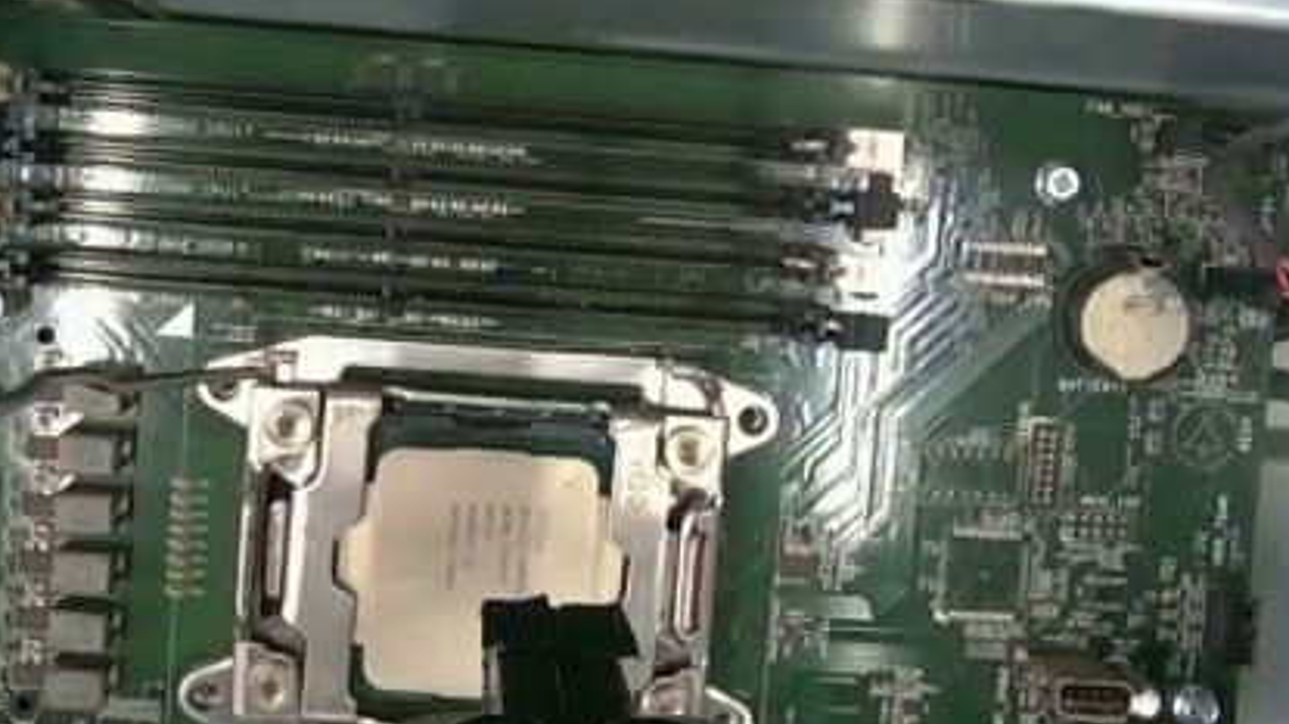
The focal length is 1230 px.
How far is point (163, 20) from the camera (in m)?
0.218
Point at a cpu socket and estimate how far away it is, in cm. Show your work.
Position in the image: (430, 480)
Opposite edges: (242, 538), (713, 573)
Span in pixels = √((713 − 242)² + (573 − 538)²) = 472 px
Real span ≈ 8.3 cm
Distance from the camera = focal length × real span / span in pixels = 1230 × 8.3 / 472 = 21.6 cm
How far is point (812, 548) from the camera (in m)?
0.225
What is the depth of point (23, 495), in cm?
21.8
